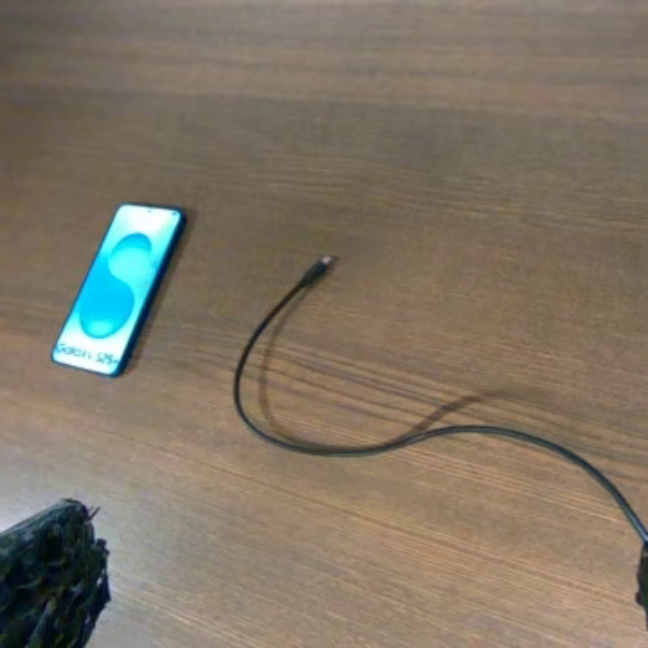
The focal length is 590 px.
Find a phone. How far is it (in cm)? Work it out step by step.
Location: (105, 321)
Opposite edges: (84, 368), (154, 206)
Size in the image = sqrt((154 - 84)^2 + (368 - 206)^2) = 176 px
Physical size: about 15.6 cm
Depth = focal length * physical size / size in the image = 590 * 15.6 / 176 = 52.3 cm
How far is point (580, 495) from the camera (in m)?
0.37
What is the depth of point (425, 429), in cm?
40.7
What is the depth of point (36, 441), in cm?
48.0
